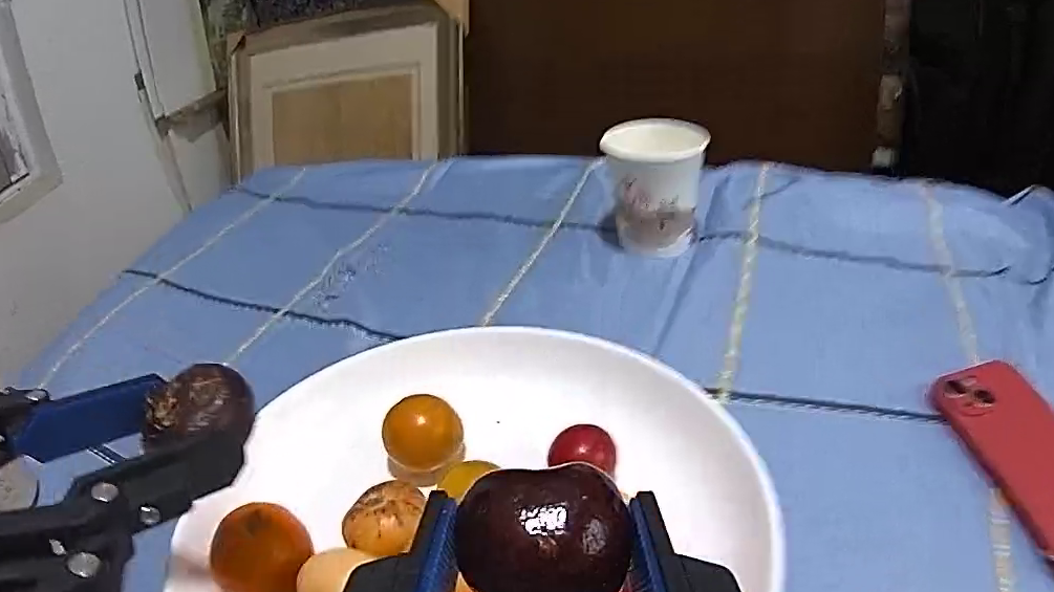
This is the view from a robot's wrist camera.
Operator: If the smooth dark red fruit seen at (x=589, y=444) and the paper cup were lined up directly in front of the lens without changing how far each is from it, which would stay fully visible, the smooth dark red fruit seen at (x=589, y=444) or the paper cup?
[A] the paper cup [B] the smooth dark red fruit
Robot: B
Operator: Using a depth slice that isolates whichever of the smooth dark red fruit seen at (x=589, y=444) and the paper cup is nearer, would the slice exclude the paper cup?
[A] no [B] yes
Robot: B
